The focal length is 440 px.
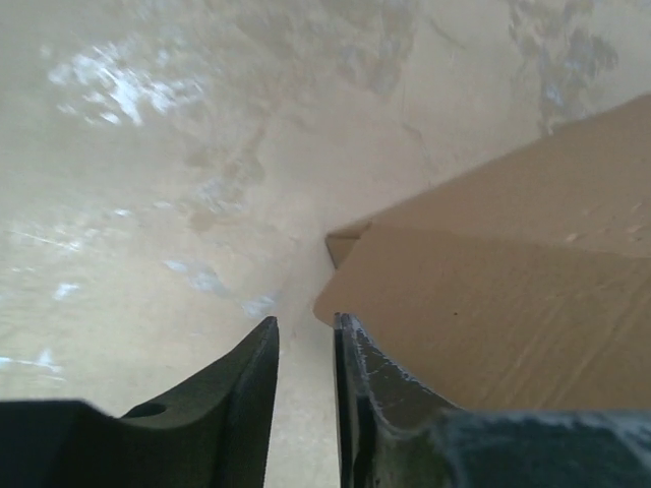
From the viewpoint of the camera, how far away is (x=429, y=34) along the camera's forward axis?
0.318 metres

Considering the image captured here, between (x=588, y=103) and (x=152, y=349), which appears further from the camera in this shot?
(x=588, y=103)

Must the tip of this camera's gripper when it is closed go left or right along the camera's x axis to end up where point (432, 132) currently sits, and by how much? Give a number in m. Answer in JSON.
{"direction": "right", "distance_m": 0.083}

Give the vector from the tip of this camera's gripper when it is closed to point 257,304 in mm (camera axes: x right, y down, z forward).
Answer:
(-38, 12, 128)

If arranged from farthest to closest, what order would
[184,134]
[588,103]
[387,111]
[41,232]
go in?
[588,103], [387,111], [184,134], [41,232]

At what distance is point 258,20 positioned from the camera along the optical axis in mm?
275

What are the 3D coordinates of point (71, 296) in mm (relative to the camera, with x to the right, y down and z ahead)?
(-139, 29, 240)

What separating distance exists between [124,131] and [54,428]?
0.809ft

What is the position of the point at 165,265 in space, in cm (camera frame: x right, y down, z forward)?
(-9.4, 1.3, 25.7)

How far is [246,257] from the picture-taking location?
27.3 centimetres

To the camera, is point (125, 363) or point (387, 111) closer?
point (125, 363)

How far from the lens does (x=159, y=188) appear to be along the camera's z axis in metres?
0.256

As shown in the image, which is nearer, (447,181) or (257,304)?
(257,304)

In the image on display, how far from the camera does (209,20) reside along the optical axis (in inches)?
10.41

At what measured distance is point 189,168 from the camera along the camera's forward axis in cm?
26.1

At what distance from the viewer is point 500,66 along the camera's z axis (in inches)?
13.42

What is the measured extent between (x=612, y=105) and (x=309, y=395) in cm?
36.5

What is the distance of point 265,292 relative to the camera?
10.94 inches

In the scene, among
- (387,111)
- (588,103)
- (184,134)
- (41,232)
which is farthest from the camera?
(588,103)

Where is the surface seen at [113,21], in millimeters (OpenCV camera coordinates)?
(-119, -125, 246)

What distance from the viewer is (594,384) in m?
0.103

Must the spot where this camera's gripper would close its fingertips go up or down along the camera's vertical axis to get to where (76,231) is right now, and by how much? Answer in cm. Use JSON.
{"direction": "up", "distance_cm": 3.3}

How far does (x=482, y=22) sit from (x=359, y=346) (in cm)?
31.7

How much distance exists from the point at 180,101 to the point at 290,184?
81mm

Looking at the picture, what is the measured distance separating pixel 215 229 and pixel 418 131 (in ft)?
0.525

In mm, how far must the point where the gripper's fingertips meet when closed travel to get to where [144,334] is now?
147
